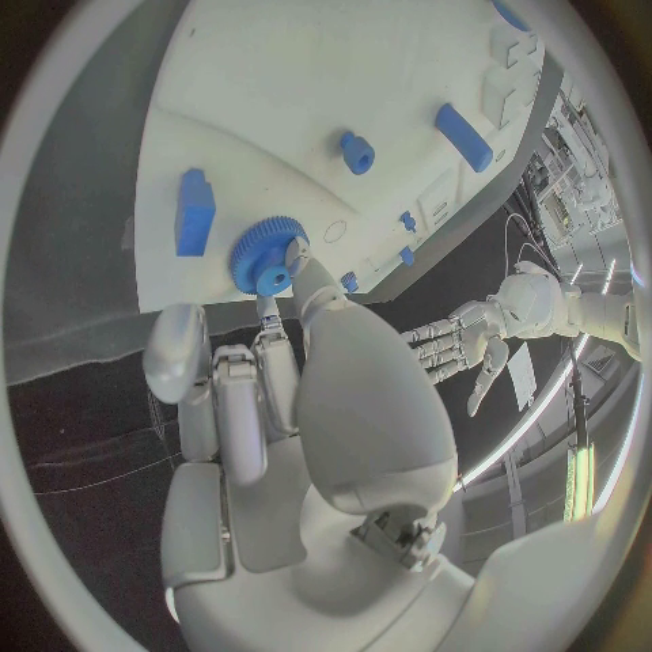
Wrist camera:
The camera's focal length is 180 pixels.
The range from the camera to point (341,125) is 6 cm.
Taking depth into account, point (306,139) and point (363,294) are 36 cm apart.
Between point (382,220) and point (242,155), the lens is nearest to point (242,155).
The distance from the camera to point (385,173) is 10 cm.
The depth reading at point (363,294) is 41 cm.
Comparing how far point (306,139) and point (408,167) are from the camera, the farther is point (408,167).
